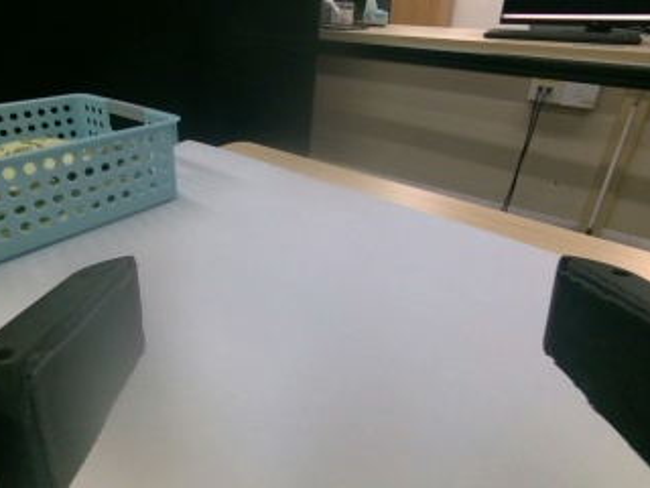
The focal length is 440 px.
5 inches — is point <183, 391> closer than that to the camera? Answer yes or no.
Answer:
No.
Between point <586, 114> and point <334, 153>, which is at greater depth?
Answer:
Point <334, 153>.
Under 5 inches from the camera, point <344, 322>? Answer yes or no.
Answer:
No.
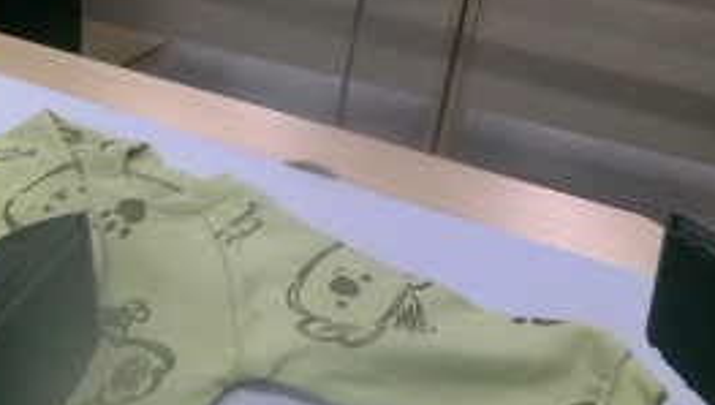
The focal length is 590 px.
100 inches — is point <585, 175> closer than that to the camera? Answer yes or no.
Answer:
Yes.
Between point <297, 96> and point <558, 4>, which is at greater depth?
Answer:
Point <297, 96>.
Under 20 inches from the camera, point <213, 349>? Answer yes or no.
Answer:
Yes.
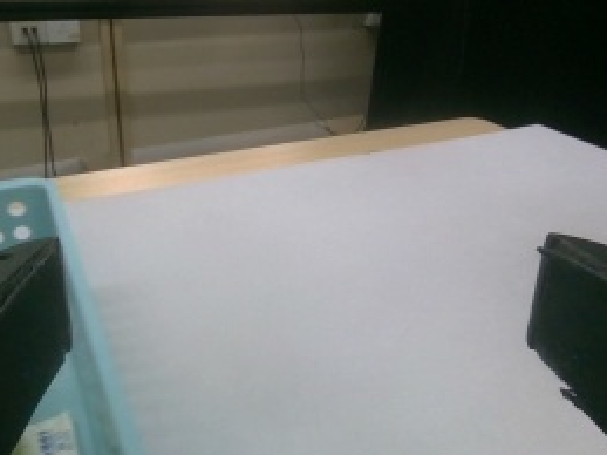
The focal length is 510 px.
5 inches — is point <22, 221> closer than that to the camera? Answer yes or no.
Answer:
No.
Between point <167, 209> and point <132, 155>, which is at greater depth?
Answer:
Point <132, 155>.
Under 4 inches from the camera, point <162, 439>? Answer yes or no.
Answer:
No.
